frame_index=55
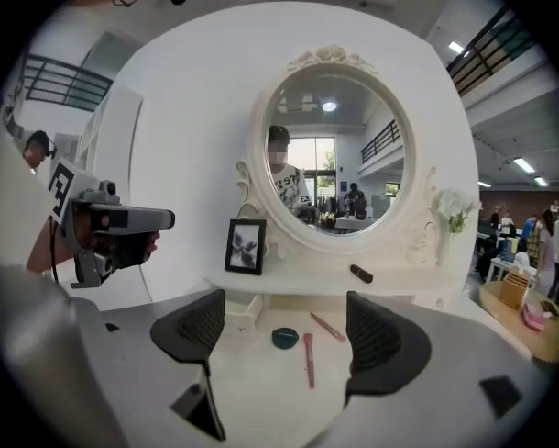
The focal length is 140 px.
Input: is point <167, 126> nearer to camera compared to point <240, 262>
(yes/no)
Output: no
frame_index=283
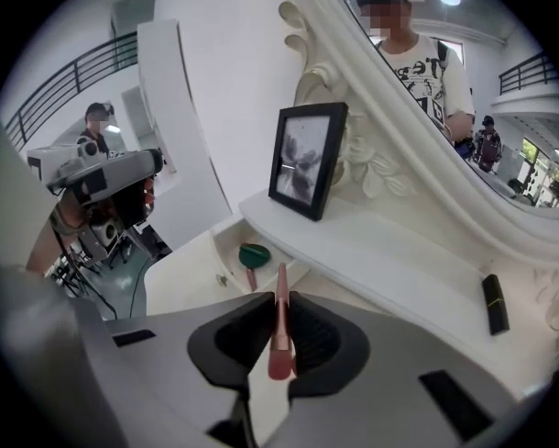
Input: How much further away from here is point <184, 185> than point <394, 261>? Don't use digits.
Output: seventy-two centimetres
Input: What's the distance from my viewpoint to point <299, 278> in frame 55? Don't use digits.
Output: thirty-five centimetres
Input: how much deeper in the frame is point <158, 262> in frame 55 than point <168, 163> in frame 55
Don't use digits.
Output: twelve centimetres
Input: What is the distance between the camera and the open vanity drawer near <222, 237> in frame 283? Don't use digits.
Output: twenty-five centimetres
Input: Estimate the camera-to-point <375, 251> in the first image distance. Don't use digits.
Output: thirty-seven centimetres
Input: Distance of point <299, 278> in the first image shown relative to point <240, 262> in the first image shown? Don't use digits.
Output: eighteen centimetres
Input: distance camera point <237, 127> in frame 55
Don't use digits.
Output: forty-four centimetres
